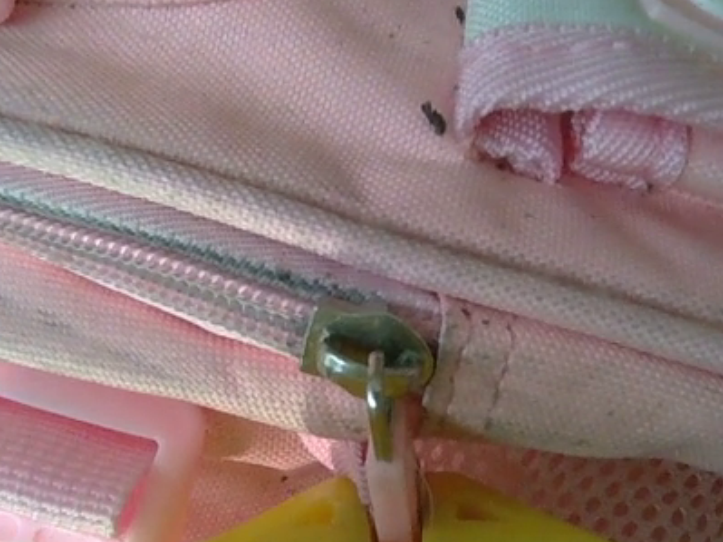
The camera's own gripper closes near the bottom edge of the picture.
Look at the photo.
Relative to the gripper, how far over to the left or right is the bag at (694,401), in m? right by 0.036 m
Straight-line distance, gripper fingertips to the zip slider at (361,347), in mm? 27 mm
